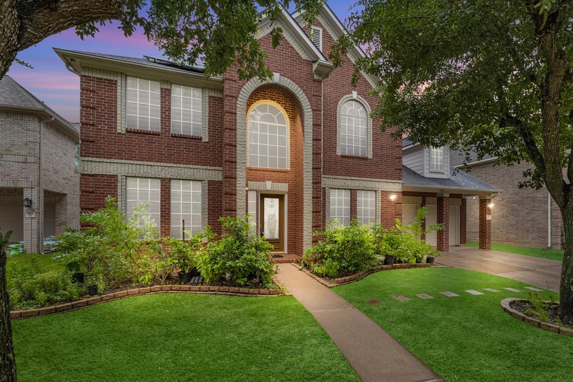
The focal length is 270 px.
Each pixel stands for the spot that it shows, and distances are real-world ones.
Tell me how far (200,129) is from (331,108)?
5246 millimetres

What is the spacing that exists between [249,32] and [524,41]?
17.8 feet

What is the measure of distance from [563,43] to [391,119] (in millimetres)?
3236

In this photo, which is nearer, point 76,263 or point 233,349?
point 233,349

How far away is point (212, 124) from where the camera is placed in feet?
31.4

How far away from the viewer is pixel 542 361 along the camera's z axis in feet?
12.1

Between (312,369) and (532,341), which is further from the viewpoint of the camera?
(532,341)

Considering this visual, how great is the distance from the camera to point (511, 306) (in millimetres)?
5660

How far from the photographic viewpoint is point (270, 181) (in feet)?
33.6

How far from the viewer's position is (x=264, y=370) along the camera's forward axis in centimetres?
338

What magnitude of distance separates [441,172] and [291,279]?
11676 millimetres

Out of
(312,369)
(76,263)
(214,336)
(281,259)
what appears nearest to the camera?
(312,369)

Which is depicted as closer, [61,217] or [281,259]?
[281,259]

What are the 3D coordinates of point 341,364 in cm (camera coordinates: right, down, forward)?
(72, 228, 357)

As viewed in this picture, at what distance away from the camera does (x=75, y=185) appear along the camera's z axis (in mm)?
15047

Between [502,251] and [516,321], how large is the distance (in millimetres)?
12430

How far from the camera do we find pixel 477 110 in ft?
18.7

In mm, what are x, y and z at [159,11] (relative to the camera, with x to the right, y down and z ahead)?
(-2650, -3734, 5660)

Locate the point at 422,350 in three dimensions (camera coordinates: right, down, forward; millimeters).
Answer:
(1961, 2299, 3912)

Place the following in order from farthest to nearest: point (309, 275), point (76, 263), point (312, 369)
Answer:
point (309, 275)
point (76, 263)
point (312, 369)

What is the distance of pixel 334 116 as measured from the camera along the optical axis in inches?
439

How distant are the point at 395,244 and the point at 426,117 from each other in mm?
5019

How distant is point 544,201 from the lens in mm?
16047
